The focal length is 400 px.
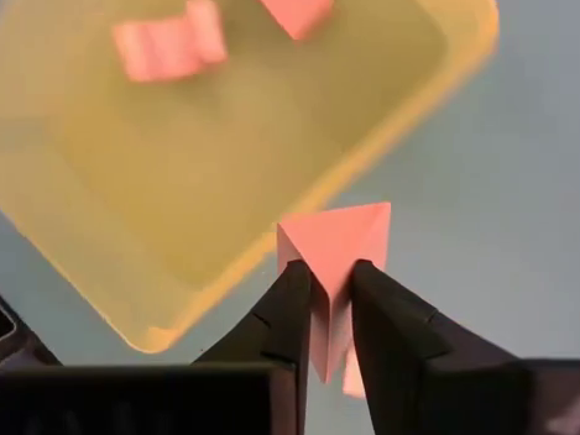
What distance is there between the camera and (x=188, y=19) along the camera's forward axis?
0.22 metres

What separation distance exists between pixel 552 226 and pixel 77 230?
0.987 feet

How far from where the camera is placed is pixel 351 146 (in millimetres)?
248

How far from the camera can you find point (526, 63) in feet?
0.70

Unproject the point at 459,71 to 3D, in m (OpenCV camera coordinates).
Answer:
(0.096, -0.083, 0.222)

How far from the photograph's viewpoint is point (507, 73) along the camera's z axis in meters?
0.22

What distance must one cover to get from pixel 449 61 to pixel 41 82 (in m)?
0.26

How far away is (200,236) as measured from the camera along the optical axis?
0.29 metres

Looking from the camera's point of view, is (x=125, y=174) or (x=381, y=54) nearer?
(x=381, y=54)

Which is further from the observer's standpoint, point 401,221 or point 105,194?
point 105,194

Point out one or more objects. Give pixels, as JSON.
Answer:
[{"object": "small wedge block", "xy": [335, 260]}]

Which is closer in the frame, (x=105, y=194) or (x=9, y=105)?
(x=9, y=105)

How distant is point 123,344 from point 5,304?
0.375 feet

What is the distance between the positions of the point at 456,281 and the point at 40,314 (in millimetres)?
337

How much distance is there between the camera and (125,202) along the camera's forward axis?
29.9 centimetres

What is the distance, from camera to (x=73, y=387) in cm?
3.3

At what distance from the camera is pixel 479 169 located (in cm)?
23.4

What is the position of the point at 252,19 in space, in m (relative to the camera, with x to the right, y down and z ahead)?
(-0.023, -0.121, 0.244)
